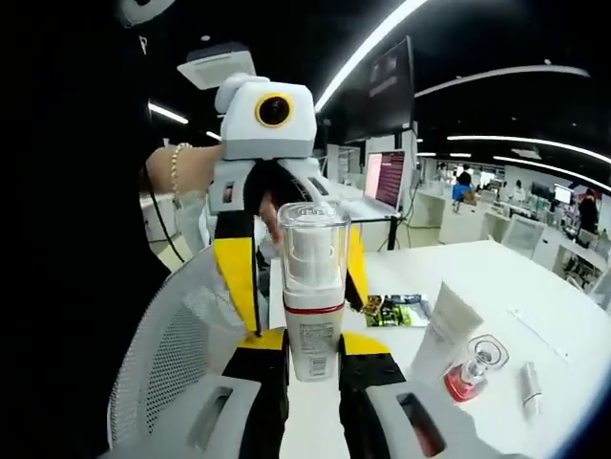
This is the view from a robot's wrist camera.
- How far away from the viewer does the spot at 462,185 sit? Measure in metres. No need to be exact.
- Approximately 2.4 m
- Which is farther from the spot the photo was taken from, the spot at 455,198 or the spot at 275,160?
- The spot at 455,198
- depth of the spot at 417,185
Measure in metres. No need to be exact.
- Approximately 3.8 m
